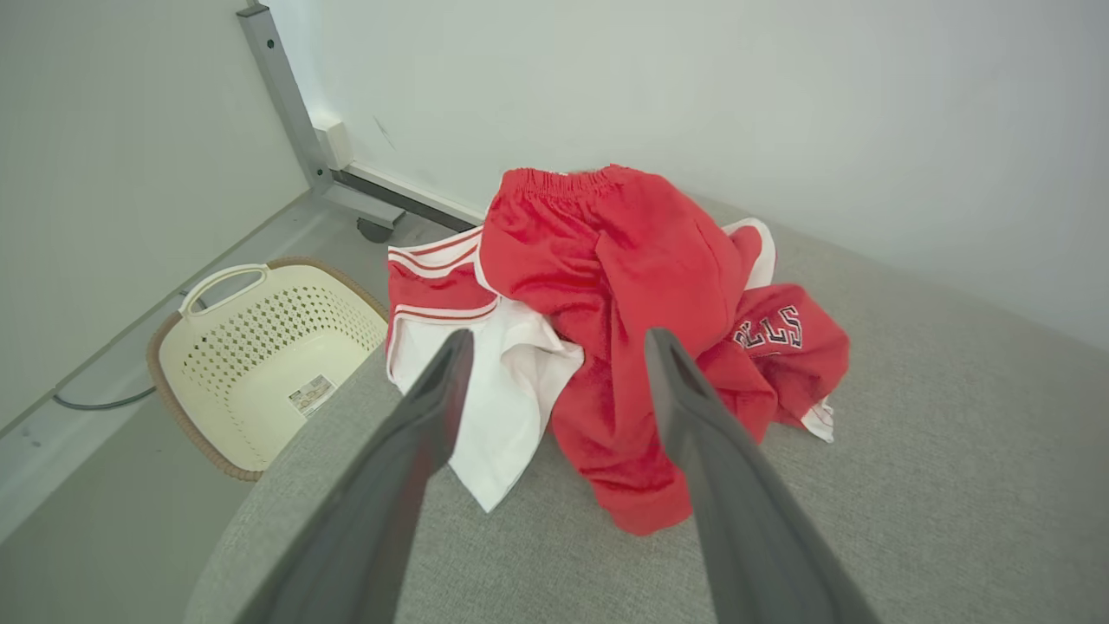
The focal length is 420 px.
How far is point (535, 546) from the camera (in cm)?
21.5
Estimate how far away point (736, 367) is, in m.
0.203
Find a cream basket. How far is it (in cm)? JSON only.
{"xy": [287, 315], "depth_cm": 63.5}
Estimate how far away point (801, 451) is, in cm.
24.8
